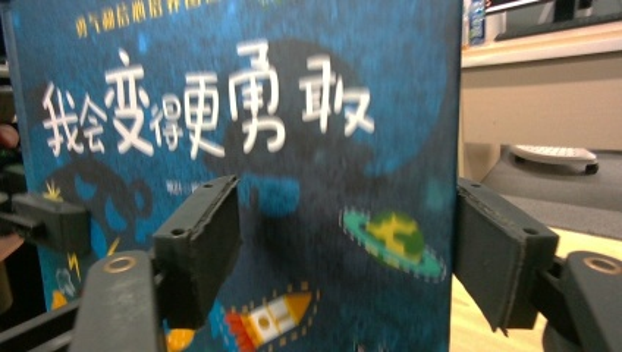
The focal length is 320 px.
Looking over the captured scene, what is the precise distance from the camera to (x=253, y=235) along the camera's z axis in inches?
4.32

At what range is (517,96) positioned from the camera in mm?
1274

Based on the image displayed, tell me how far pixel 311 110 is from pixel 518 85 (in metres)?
1.462

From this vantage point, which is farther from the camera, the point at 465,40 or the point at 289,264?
the point at 465,40

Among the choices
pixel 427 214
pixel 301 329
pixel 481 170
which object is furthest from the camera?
pixel 481 170

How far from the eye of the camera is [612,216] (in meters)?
1.278

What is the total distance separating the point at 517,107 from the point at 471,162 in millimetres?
387

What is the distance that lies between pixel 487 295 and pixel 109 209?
173 millimetres

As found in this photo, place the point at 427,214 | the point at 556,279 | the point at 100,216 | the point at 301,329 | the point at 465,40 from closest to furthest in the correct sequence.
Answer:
the point at 556,279 < the point at 427,214 < the point at 301,329 < the point at 100,216 < the point at 465,40

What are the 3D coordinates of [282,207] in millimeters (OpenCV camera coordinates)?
(-9, 10, 101)

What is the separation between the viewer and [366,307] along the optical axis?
3.68 inches

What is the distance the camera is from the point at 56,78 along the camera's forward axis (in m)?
0.169

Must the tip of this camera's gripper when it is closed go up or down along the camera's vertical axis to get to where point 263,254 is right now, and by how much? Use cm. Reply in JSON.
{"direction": "down", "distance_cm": 2.0}

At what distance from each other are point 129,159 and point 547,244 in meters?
0.158

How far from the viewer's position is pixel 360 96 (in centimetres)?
8.8

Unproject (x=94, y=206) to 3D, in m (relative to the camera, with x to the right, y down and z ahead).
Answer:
(-0.116, 0.016, 0.171)

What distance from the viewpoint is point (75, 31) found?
158mm

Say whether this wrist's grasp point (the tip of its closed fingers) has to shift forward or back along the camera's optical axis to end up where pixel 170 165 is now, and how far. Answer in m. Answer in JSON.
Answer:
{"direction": "forward", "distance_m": 0.020}

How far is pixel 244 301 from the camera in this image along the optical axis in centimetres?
11.7

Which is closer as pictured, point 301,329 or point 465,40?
point 301,329

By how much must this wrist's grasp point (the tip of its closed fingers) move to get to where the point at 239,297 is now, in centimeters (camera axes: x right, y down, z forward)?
(-3.5, 3.8, 0.6)

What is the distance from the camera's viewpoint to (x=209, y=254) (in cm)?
7.5

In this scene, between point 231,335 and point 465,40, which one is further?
point 465,40

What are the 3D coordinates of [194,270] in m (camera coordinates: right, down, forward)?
(-0.025, 0.020, 0.068)

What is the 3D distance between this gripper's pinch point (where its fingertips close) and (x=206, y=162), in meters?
0.050

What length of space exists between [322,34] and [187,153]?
0.231 ft

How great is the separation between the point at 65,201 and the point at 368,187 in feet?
0.611
